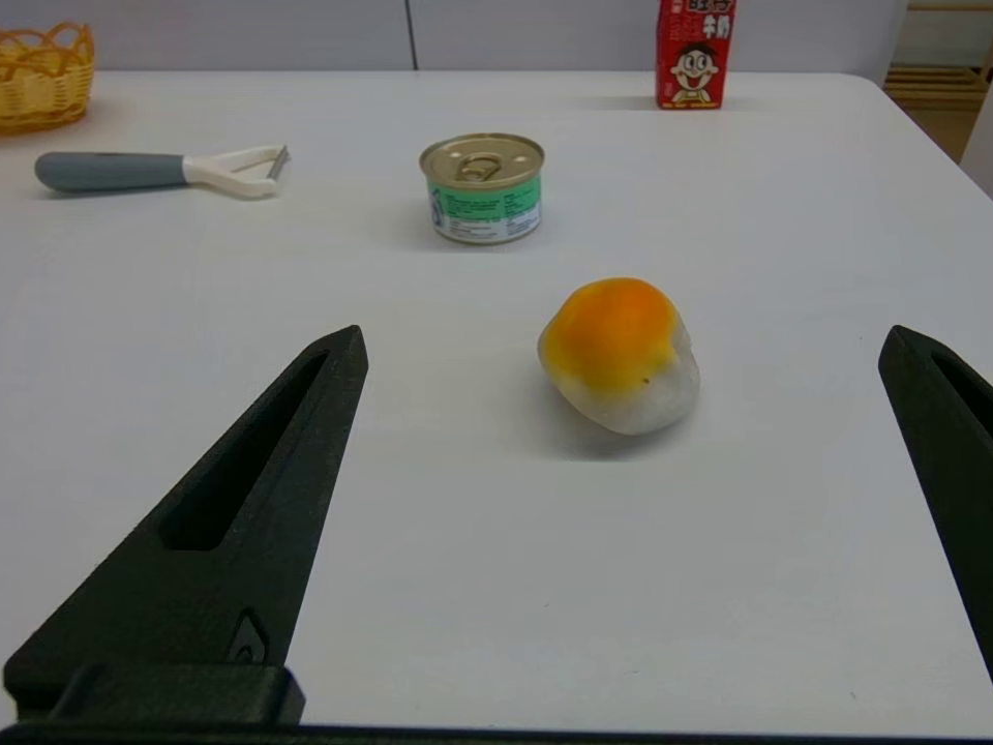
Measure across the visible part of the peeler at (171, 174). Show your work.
True size ≈ 18.8 cm
Edge pixels: (38, 178), (279, 171)
Size in the image = √((279 - 38)² + (178 - 171)²) = 241 px
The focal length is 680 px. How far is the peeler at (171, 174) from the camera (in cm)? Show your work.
Distance from the camera = focal length · true size / size in the image = 680 · 18.8 / 241 = 53.0 cm
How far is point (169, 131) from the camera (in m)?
0.595
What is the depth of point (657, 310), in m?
0.286
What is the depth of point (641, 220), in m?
0.450
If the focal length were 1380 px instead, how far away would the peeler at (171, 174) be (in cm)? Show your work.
Distance from the camera = focal length · true size / size in the image = 1380 · 18.8 / 241 = 107.7 cm
